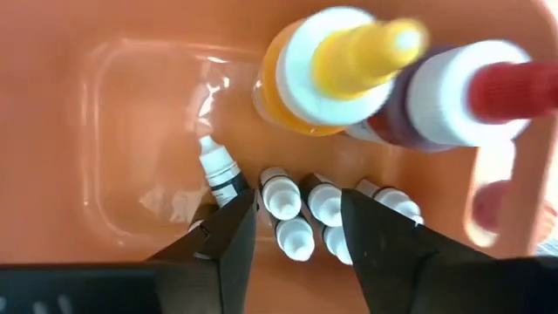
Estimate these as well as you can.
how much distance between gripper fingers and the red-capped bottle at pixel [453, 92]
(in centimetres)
6.2 centimetres
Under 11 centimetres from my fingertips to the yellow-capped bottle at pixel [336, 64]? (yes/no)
Yes
